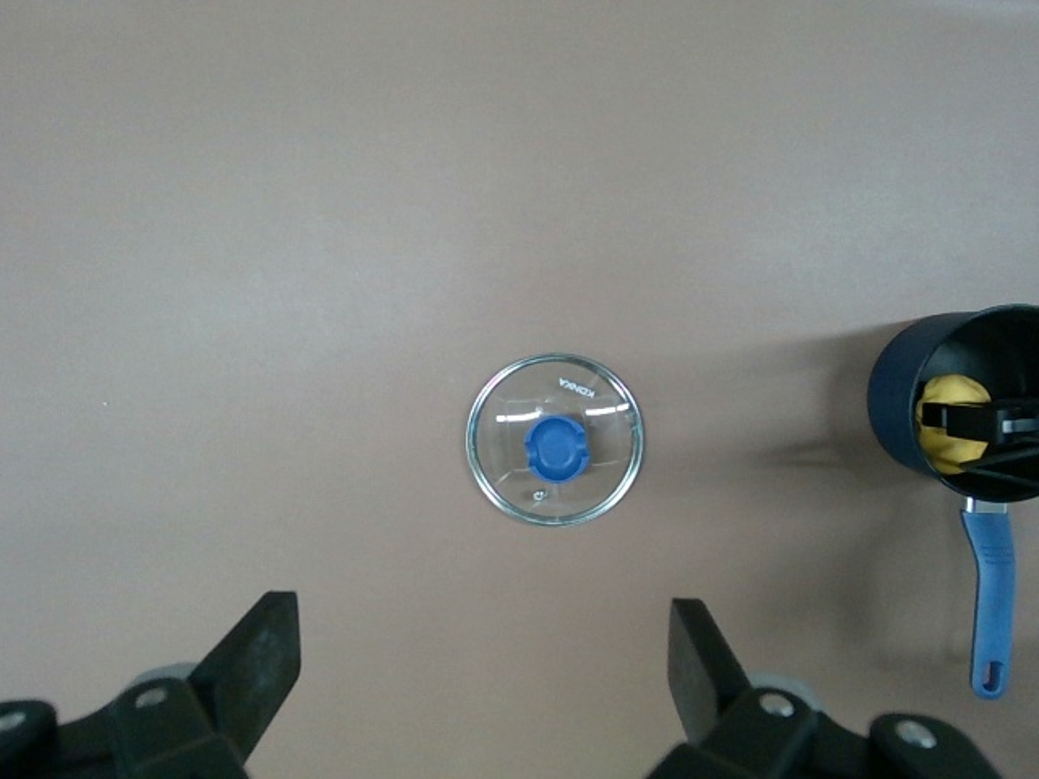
Prompt: how wide the lid at [556, 440] is? In m, please. Reply in plain English.
Response: The lid at [556, 440] measures 0.171 m across.

Prompt: How much distance lies between the pot at [909, 390] and the lid at [556, 440], point to point? In m, please. Reply in plain English.
Response: The segment joining the pot at [909, 390] and the lid at [556, 440] has a length of 0.306 m.

Prompt: Tell me the distance between the camera and the lid at [556, 440]. In m, please. Reply in plain English.
Response: From the lens, the lid at [556, 440] is about 0.569 m away.

